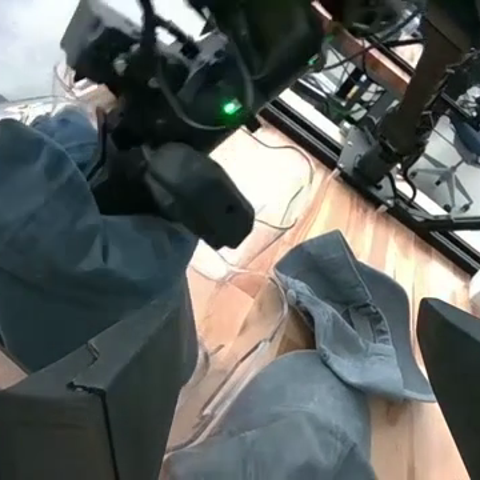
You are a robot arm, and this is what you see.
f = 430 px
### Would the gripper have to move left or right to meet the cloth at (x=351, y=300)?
right

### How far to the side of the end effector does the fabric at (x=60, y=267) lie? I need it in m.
left: 0.125m

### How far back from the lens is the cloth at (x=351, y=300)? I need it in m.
0.519m

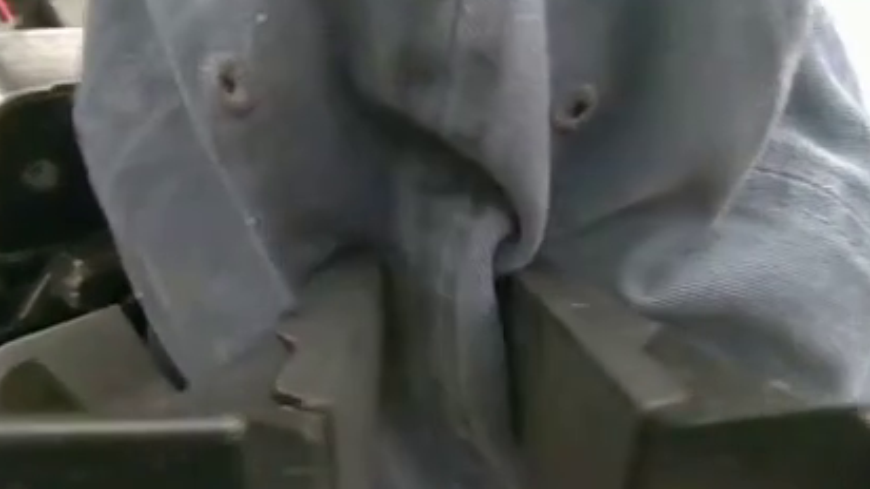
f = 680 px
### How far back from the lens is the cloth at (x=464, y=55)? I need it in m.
0.082m

